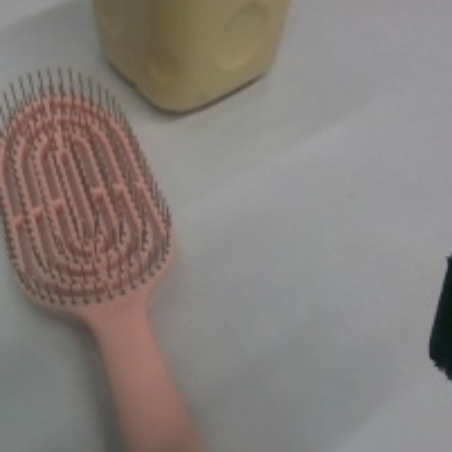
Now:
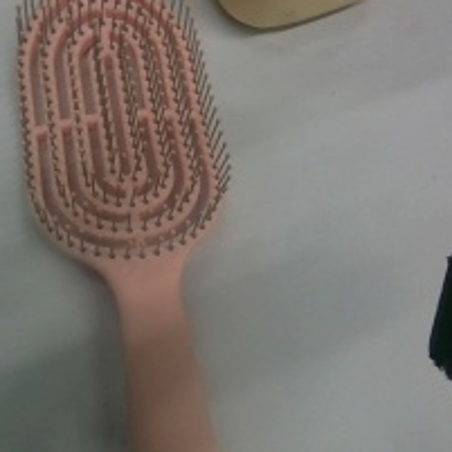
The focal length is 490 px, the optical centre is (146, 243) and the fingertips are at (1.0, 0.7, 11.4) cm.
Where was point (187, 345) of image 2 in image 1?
[162, 363]
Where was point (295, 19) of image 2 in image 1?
[208, 99]
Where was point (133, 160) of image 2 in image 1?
[95, 227]
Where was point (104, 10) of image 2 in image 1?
[55, 120]
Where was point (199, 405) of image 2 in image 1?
[177, 409]
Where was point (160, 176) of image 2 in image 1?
[117, 235]
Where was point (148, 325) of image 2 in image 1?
[124, 349]
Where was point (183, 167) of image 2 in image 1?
[136, 225]
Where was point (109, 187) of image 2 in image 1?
[77, 251]
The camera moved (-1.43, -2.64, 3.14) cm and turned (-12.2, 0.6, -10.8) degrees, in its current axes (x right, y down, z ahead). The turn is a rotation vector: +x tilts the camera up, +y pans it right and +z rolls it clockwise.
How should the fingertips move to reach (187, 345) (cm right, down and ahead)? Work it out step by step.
Same point in image 1: (162, 363)
Lens distortion: small
Corrected for the turn = (162, 363) rotated by (12.2, -0.6, 10.8) degrees = (144, 257)
Disparity in y = 257 - 345 = -88 px
Pixels from centre = 257 - 243 = 14 px
Depth = (focal length · move down - pixels from centre · move ahead) / disparity = (490 · (-2.64) - 14 · 3.14) / (-88) = (-1293.6 - 43.96) / (-88) = -1337.56 / (-88) = 15.2 cm
Right of the camera = (x - centre x) · depth / focal length = (187 - 146) · 15.2 / 490 = 1.3 cm
Down from the camera = (y - centre y) · depth / focal length = (345 - 243) · 15.2 / 490 = 3.2 cm
Offset = (right, down, depth) - fingertips = (1.3, 3.2, 15.2) - (1.0, 0.7, 11.4) = (0.3, 2.5, 3.8) cm
Between the fingers? no
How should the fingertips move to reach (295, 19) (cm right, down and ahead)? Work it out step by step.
Same point in image 1: (208, 99)
Lens distortion: small
Corrected for the turn = (208, 99) rotated by (12.2, -0.6, 10.8) degrees = (247, -7)
Disparity in x = 247 - 295 = -48 px
Pixels from centre = 247 - 146 = 101 px
Depth = (focal length · move right - pixels from centre · move ahead) / disparity = (490 · (-1.43) - 101 · 3.14) / (-48) = (-700.7 - 317.14) / (-48) = -1017.84 / (-48) = 21.2 cm
Right of the camera = (x - centre x) · depth / focal length = (295 - 146) · 21.2 / 490 = 6.4 cm
Down from the camera = (y - centre y) · depth / focal length = (19 - 243) · 21.2 / 490 = -9.7 cm
Offset = (right, down, depth) - fingertips = (6.4, -9.7, 21.2) - (1.0, 0.7, 11.4) = (5.4, -10.4, 9.8) cm
Between the fingers? no
